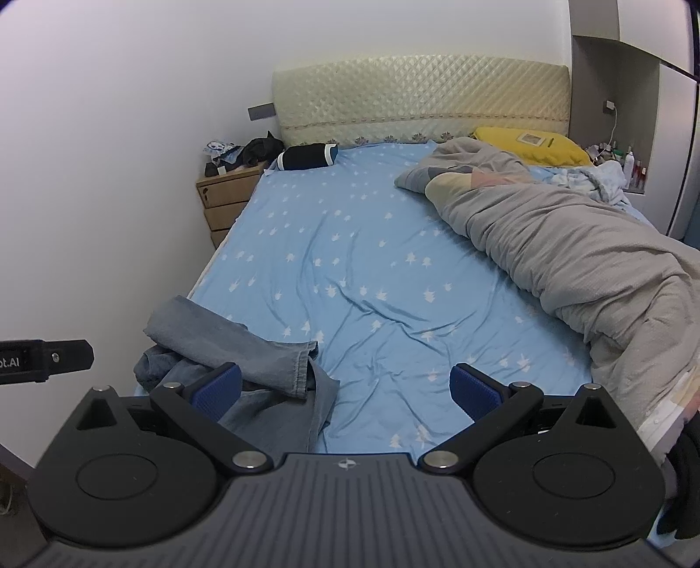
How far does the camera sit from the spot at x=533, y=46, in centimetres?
Approx. 125.5 centimetres.
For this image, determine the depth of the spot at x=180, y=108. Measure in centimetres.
Approx. 137.6 centimetres.
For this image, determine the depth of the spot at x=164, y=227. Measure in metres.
Approx. 1.369 metres.
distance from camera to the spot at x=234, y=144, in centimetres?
Approx. 182.4 centimetres.
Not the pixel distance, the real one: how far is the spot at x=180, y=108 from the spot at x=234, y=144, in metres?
Approx. 0.486 metres.
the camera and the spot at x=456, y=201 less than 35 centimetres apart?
No.
